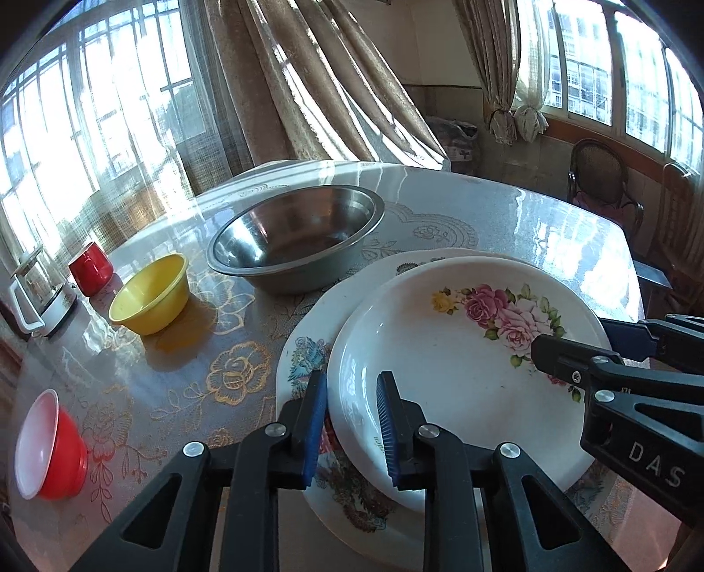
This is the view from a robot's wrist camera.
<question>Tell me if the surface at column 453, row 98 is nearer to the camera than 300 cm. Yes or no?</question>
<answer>yes</answer>
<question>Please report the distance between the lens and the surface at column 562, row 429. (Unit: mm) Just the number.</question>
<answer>97</answer>
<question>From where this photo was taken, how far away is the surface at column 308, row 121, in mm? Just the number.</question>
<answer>766</answer>
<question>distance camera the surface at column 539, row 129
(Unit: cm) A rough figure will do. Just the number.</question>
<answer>118</answer>
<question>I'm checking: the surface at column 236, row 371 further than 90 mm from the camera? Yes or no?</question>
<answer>yes</answer>
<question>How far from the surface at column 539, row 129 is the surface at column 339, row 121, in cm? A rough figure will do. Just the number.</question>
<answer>146</answer>
